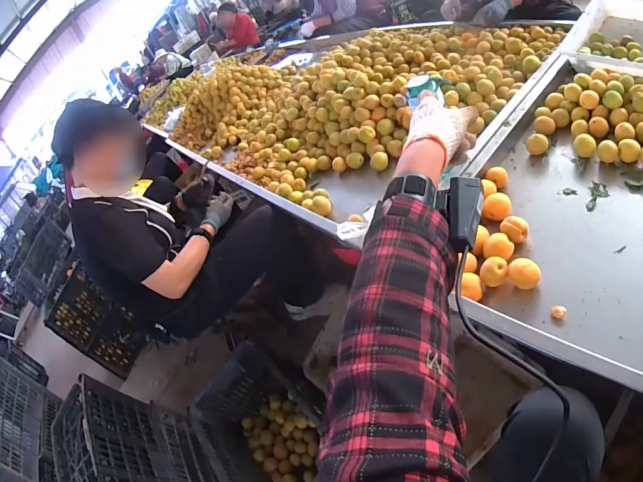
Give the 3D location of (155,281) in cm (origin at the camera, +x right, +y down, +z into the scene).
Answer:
(-46.4, 10.9, 98.6)

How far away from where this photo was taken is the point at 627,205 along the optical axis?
22.04 inches

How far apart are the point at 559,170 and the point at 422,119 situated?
0.483 metres

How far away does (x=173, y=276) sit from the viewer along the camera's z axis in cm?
100.6

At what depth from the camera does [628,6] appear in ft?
2.558

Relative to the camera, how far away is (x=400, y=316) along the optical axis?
0.269m

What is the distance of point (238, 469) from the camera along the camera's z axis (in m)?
1.079

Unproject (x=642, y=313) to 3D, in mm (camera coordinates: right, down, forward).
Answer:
(471, 122, 429)

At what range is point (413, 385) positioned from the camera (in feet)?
0.734

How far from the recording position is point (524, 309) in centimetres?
56.7

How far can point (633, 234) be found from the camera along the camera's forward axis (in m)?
0.516

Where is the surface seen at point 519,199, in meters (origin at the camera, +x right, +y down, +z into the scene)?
(0.403, -0.085, 0.715)

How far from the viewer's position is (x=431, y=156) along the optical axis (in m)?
0.378
